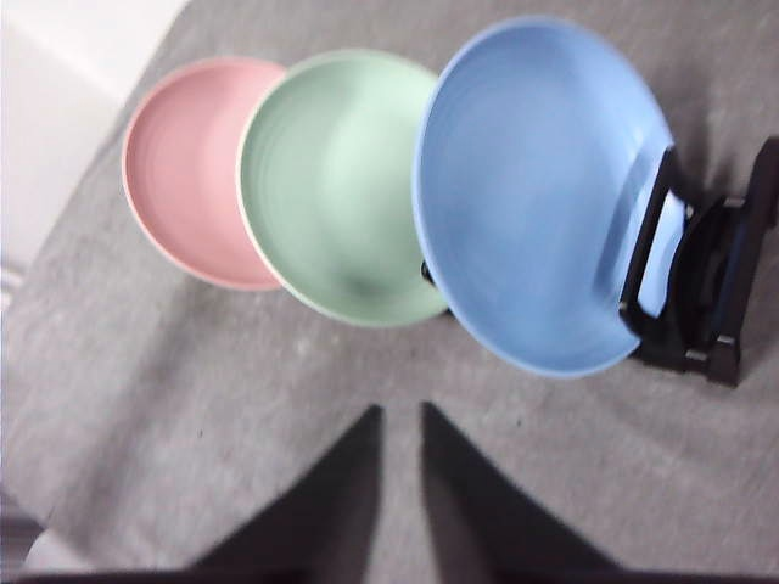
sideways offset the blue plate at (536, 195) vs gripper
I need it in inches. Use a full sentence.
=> Laterally, the blue plate at (536, 195) lies away from the gripper tips by 3.3 inches right.
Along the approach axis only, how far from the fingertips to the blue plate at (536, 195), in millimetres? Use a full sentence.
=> The remaining forward travel before the fingers are even with the blue plate at (536, 195) is 227 millimetres.
